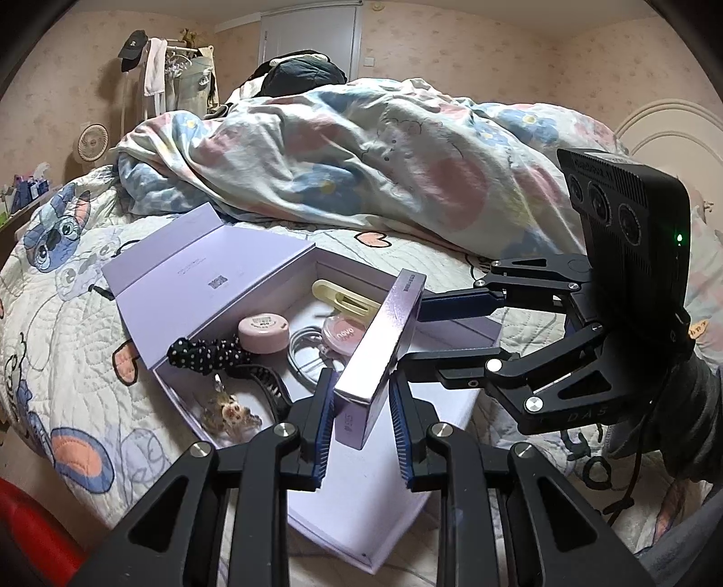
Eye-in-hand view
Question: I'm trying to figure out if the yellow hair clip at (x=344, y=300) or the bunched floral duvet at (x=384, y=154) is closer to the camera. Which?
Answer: yellow hair clip

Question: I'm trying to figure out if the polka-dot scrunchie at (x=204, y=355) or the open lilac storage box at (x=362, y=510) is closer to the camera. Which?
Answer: open lilac storage box

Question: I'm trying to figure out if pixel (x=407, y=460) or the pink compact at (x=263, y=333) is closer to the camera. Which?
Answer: pixel (x=407, y=460)

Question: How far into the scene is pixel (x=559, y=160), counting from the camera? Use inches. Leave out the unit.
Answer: 4.4

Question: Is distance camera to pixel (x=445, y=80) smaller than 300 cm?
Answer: Yep

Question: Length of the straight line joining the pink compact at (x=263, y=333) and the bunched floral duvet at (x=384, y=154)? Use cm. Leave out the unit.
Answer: 37.0

